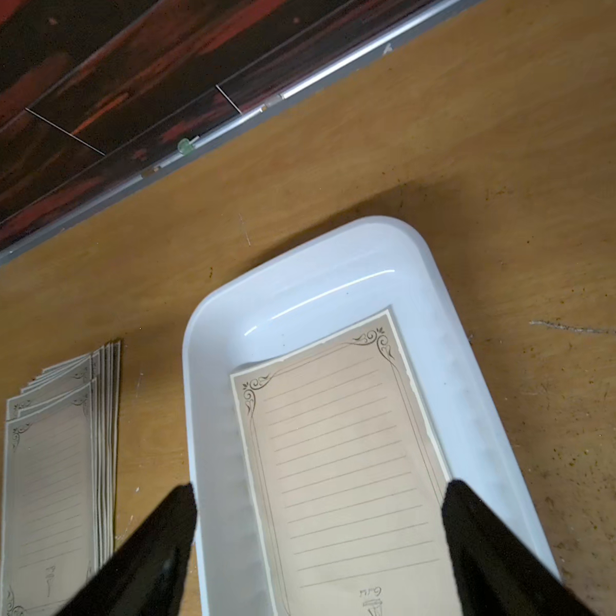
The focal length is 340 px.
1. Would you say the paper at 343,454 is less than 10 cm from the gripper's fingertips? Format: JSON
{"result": false}
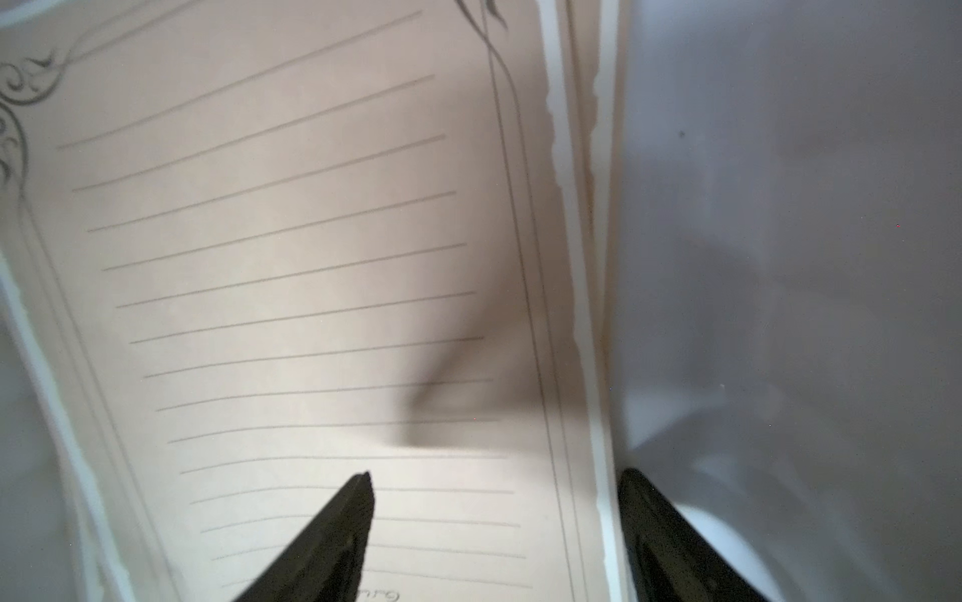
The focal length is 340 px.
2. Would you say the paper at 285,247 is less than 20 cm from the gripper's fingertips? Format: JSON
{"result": true}
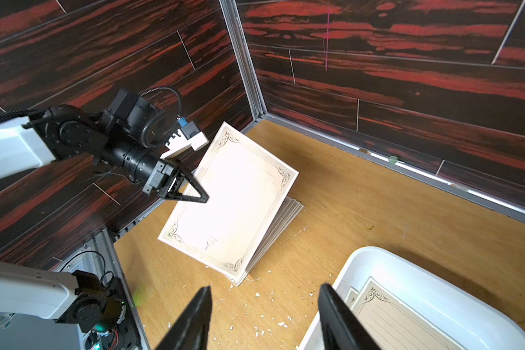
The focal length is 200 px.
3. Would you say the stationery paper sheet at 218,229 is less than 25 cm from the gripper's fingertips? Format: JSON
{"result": false}
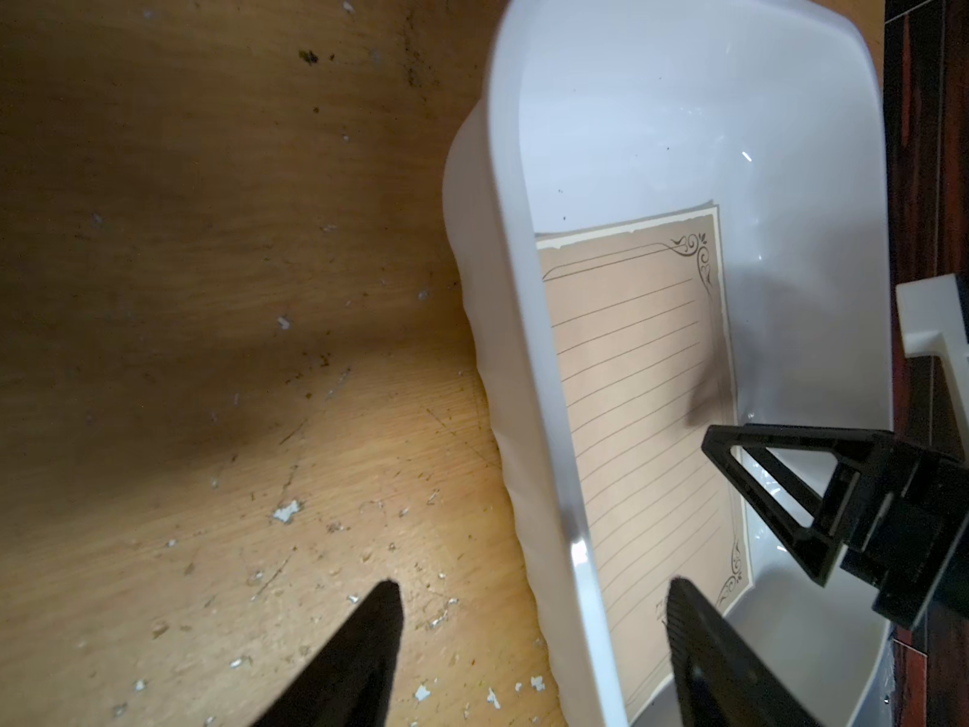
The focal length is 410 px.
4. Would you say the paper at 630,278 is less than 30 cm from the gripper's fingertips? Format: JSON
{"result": true}
